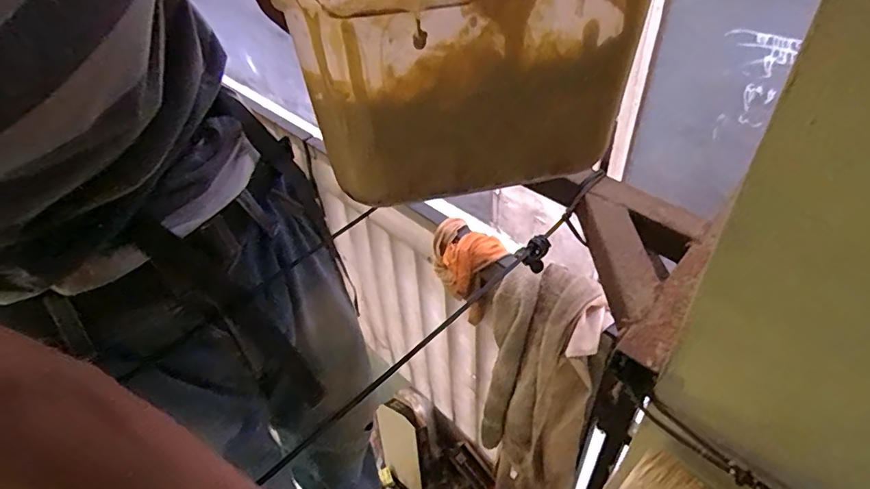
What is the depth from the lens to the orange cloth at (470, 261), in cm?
103.6
